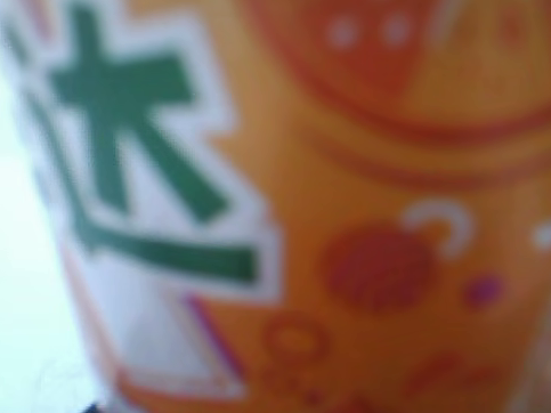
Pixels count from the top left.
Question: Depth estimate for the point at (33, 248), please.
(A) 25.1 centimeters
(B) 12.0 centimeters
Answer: (A)

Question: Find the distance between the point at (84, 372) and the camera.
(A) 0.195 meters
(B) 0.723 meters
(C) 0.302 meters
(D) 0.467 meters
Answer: (A)

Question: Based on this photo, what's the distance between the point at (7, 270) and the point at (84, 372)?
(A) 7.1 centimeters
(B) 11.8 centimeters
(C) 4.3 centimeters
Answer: (A)

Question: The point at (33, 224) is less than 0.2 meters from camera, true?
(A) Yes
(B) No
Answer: (B)

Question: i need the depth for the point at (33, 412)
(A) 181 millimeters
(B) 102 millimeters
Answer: (A)

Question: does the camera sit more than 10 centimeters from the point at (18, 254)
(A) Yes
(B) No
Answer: (A)

